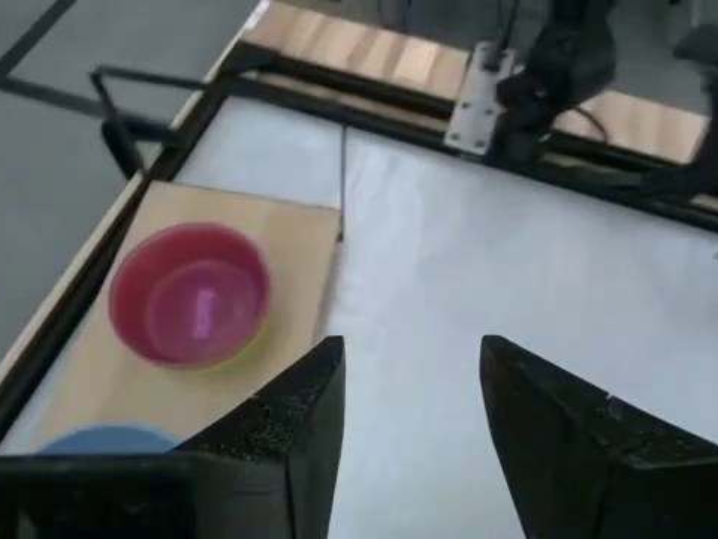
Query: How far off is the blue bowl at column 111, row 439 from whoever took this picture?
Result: roughly 0.317 m
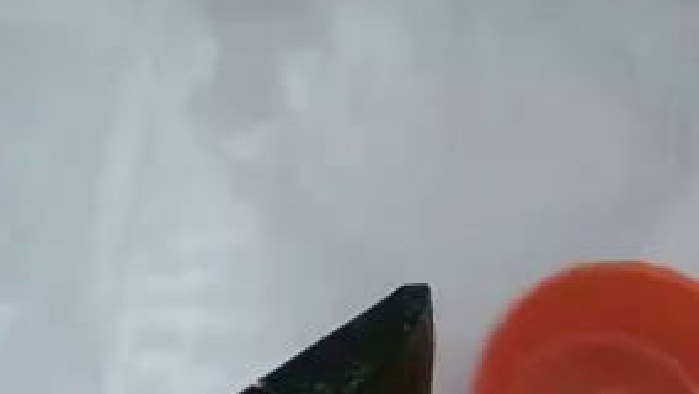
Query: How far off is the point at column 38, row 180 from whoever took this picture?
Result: roughly 0.373 m
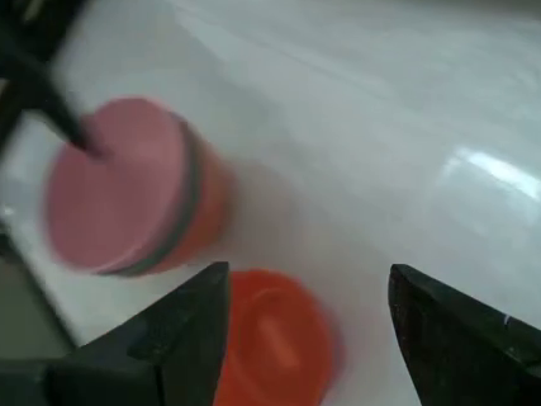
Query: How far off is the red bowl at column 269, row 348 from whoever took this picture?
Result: roughly 0.335 m
